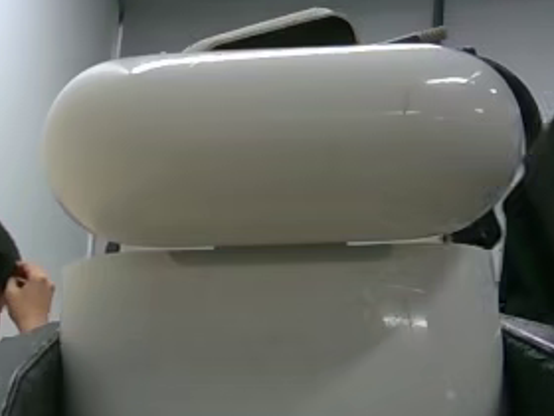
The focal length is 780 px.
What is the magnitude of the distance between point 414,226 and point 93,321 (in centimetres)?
3.9

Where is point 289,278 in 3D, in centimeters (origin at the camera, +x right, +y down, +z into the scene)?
(0.1, 0.8, 9.0)

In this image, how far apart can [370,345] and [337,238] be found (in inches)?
0.50

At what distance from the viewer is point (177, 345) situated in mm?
88

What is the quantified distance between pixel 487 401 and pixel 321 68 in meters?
0.041

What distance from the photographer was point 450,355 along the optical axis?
0.087 metres

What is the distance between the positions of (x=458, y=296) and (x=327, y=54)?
0.031 m

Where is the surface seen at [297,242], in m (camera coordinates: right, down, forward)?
(0.002, 0.004, 0.091)

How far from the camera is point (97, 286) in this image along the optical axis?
3.59 inches

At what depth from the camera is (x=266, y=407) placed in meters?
0.084

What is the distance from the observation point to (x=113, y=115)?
0.081 meters

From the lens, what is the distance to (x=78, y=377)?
90 millimetres

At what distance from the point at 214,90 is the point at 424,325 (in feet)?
0.113

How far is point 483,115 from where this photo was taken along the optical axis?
0.085 m

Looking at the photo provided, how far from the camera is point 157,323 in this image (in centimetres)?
8.9

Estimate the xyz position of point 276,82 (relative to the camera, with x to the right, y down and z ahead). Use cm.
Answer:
(0.0, -1.3, 8.4)

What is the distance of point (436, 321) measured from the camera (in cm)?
8.8
